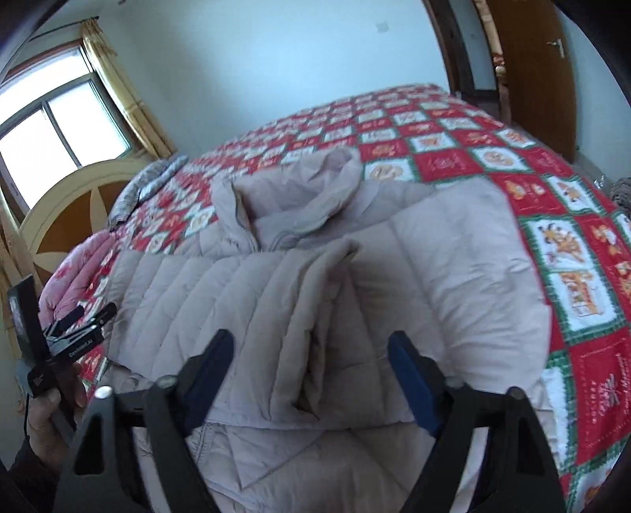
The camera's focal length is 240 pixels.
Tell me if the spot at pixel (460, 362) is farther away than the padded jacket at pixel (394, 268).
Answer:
no
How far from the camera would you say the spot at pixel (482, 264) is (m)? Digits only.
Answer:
0.130
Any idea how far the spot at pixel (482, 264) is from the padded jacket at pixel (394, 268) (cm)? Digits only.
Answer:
6.4
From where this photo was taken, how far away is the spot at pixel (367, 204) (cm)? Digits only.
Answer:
25.2
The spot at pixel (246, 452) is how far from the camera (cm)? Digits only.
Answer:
11.9
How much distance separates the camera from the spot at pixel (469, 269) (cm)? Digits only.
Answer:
13.4
